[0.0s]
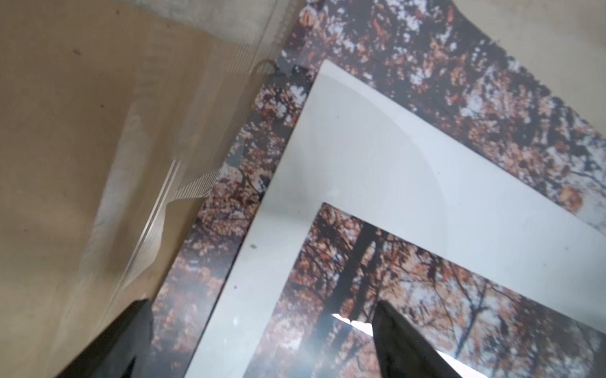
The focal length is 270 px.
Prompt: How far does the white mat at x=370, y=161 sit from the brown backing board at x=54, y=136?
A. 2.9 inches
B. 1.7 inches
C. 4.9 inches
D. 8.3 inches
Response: C.

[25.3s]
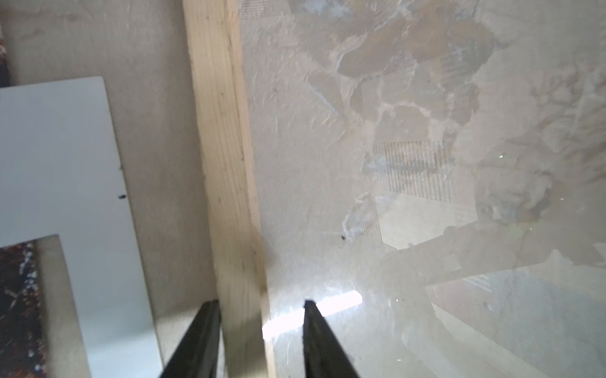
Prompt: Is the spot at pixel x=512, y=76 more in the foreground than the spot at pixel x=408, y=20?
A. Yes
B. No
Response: B.

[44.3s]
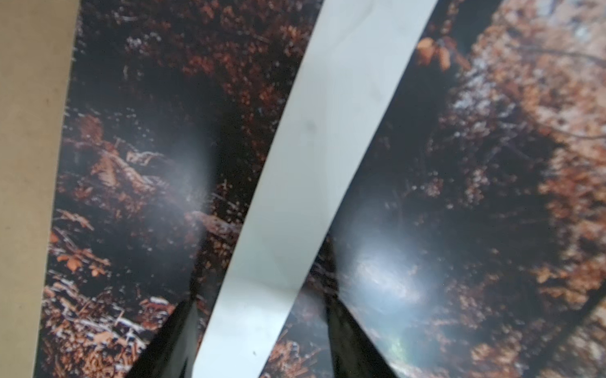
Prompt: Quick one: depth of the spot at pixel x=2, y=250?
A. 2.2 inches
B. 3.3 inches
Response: B.

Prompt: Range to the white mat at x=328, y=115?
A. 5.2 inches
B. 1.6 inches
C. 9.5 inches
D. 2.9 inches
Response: D.

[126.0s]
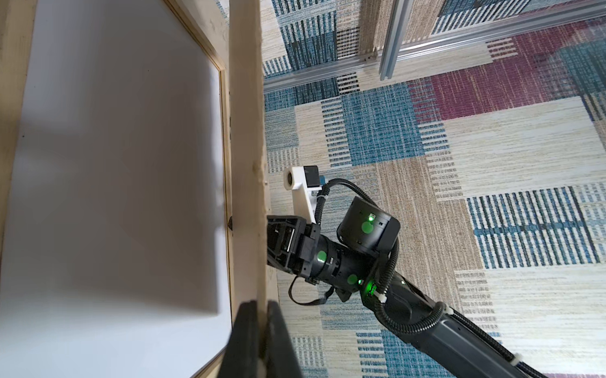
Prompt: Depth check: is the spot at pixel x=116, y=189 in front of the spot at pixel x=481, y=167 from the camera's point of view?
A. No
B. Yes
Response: B.

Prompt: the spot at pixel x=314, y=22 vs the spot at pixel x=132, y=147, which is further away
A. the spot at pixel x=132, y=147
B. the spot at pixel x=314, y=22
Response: B.

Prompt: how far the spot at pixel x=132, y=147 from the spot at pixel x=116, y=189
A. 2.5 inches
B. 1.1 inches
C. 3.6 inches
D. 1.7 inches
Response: D.

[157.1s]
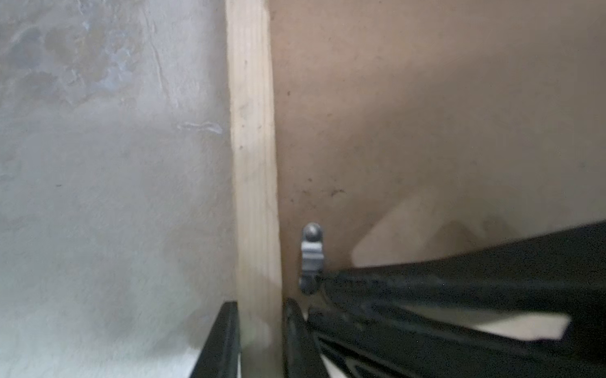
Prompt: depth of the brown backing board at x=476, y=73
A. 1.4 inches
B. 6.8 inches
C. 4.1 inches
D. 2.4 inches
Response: C.

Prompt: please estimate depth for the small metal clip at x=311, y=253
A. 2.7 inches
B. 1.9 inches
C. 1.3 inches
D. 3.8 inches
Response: D.

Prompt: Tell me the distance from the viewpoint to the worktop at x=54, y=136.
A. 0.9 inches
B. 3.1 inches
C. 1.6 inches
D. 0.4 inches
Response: B.

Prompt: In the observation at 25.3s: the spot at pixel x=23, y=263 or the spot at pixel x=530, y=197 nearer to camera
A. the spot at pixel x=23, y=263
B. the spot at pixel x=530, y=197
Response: A.

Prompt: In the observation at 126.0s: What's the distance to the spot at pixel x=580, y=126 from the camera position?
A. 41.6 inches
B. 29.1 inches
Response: B.

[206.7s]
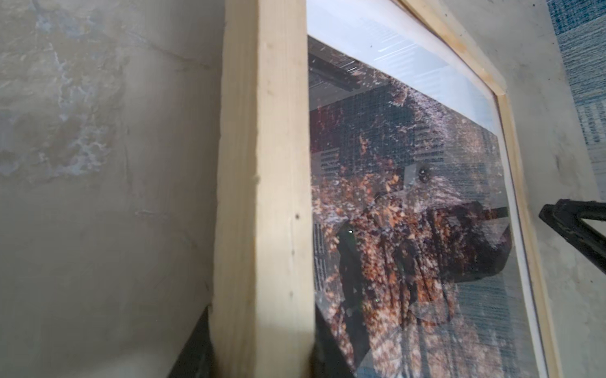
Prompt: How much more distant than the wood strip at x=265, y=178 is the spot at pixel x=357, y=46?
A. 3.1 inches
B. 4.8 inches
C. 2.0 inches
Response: A.

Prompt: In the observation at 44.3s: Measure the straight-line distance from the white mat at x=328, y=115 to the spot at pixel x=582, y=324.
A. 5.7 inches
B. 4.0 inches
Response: B.

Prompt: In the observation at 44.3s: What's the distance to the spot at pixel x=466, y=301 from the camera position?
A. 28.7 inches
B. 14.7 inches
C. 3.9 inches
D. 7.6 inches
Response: C.

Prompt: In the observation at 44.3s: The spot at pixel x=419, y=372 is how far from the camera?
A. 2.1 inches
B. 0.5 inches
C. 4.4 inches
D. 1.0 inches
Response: C.

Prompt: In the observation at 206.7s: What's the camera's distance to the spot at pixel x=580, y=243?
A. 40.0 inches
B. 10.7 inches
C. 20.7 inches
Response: B.

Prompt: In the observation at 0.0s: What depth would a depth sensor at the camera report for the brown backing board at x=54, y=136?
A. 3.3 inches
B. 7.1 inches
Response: A.

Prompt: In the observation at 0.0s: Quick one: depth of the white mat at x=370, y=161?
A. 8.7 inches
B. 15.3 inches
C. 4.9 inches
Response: C.

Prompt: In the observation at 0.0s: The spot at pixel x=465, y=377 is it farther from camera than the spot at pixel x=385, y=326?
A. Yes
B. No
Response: A.

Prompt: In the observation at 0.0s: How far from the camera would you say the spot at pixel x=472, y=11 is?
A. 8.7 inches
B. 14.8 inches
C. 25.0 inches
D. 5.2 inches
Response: D.

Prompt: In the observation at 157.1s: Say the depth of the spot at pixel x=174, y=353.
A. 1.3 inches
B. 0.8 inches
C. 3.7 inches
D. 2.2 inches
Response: C.

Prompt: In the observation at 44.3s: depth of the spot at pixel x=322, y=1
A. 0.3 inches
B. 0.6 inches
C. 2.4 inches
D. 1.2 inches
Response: C.

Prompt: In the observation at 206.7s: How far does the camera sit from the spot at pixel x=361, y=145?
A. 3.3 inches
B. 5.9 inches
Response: B.

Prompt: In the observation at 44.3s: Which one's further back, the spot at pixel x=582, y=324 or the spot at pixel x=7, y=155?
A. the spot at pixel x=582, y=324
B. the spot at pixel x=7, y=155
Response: A.

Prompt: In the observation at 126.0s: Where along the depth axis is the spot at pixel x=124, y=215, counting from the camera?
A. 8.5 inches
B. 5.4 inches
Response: A.

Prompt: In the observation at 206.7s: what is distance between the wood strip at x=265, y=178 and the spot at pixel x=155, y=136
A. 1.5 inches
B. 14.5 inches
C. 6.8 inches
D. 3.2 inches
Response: D.

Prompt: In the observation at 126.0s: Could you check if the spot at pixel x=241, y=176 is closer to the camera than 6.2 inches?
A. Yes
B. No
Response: A.

